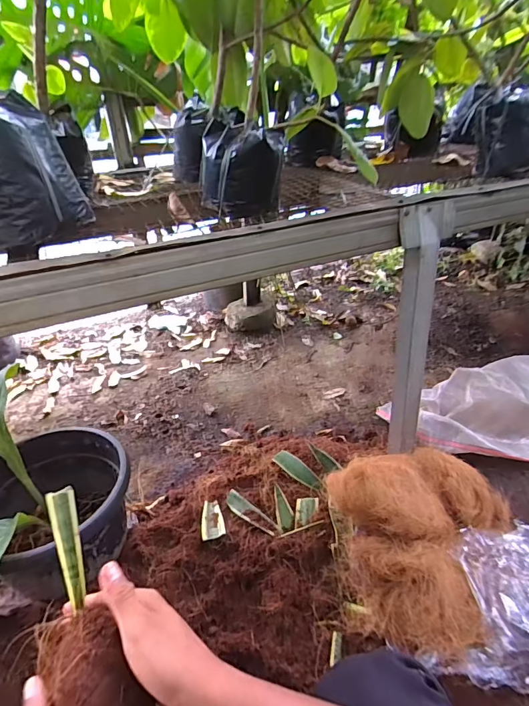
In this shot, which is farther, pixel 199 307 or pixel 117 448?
pixel 199 307

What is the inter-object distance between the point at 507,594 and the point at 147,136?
6.020 feet

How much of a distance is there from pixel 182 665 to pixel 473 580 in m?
0.64

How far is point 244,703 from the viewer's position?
313mm

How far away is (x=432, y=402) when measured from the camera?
4.081 ft

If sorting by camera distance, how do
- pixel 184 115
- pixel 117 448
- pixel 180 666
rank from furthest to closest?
pixel 184 115
pixel 117 448
pixel 180 666

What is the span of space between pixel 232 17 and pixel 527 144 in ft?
2.35

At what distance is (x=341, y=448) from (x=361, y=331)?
0.76 meters

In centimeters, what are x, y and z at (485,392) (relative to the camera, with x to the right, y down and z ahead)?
(64.7, 11.5, 119.6)

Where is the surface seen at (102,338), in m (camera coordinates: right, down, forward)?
(-0.719, -0.064, 1.812)

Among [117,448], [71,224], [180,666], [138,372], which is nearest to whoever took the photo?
[180,666]

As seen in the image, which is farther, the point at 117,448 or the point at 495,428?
the point at 495,428

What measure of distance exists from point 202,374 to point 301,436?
1.667ft

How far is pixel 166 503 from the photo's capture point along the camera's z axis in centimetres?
106.1

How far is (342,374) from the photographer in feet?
4.91

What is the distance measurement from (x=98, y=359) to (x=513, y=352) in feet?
5.71

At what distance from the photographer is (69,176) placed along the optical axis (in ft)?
2.10

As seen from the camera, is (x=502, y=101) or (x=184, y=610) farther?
(x=502, y=101)

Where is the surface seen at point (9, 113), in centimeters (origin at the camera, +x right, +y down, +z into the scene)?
(-35.9, -33.7, 57.4)

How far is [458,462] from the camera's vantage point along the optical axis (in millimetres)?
916

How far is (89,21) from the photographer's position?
1.15 metres

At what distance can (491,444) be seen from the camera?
1.14 metres

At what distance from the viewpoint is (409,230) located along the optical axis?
784 millimetres
